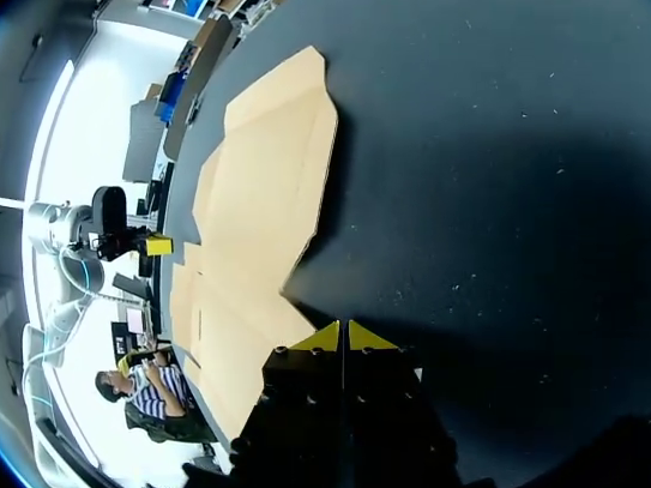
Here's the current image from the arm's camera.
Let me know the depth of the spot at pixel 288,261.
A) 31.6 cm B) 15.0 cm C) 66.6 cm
B
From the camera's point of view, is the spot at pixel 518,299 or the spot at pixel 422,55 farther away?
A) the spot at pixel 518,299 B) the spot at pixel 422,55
B
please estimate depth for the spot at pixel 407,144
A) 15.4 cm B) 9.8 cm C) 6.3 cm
B
